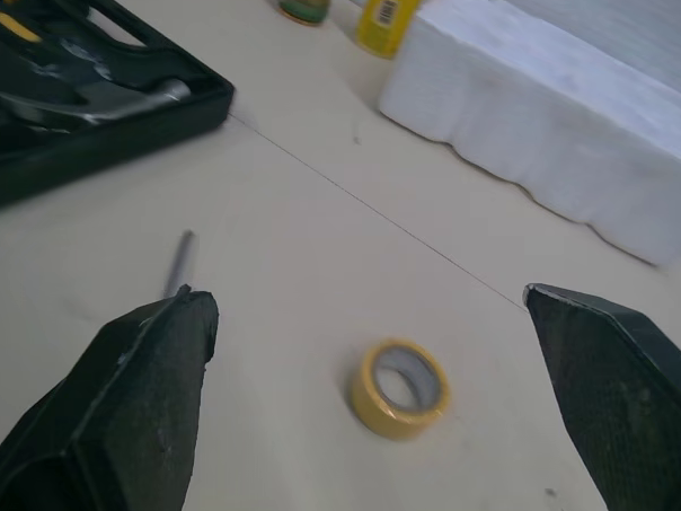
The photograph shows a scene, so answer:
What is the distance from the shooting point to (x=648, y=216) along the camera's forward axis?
395mm

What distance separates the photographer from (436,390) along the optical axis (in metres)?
0.215

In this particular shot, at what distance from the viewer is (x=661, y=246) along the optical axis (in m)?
0.408

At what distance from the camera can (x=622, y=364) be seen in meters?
0.066

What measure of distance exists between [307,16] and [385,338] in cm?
42.8

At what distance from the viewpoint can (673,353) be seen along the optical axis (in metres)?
0.063

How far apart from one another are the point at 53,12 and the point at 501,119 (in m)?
0.360

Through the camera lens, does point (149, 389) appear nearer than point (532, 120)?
Yes

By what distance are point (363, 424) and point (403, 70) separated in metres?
0.316

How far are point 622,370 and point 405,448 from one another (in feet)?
0.516

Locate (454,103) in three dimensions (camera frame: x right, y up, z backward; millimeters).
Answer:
(104, 138, -400)

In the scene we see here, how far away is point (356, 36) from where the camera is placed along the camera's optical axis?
52.0 cm

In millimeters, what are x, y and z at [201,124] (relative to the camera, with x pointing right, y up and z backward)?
(-99, 93, -315)

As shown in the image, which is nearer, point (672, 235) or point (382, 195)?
point (382, 195)

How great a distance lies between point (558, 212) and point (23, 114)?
424 millimetres

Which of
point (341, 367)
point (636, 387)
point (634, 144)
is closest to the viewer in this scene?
point (636, 387)

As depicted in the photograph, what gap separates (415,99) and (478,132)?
66mm

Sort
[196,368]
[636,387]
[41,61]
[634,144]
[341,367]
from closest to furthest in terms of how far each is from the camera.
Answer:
[636,387] → [196,368] → [341,367] → [41,61] → [634,144]

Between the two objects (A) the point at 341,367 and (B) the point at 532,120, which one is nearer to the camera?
(A) the point at 341,367

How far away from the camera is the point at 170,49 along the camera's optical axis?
1.088 ft

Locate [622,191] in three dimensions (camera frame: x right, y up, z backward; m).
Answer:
(0.253, 0.058, -0.391)

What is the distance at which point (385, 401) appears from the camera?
0.200 metres

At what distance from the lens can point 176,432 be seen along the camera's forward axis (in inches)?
2.89
